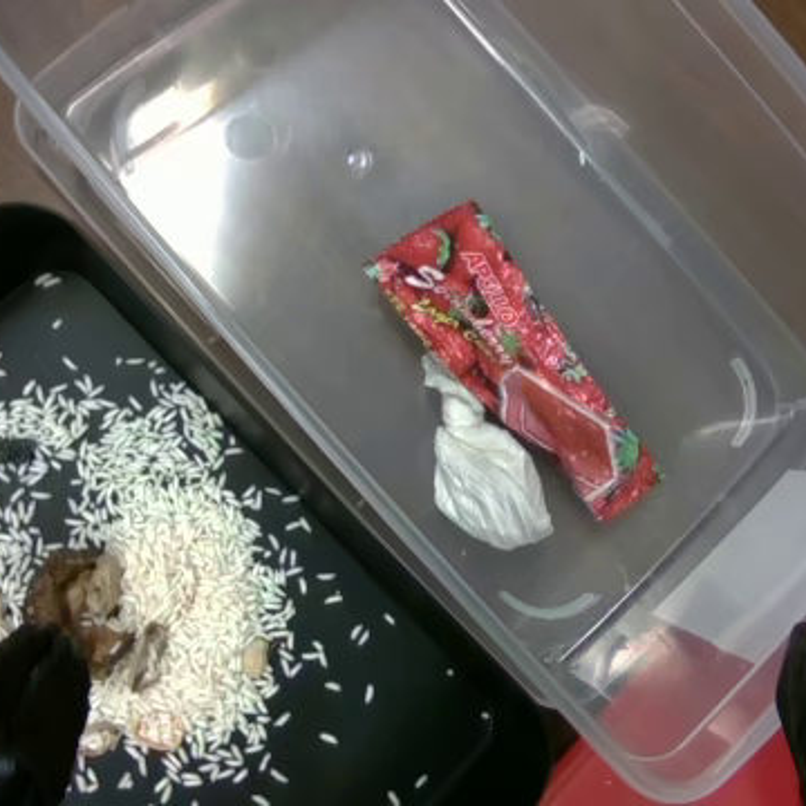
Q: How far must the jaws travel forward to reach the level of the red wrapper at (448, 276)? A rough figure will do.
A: about 20 centimetres
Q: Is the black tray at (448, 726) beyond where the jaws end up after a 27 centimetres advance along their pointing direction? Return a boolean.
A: false
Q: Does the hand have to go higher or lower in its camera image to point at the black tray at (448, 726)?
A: down
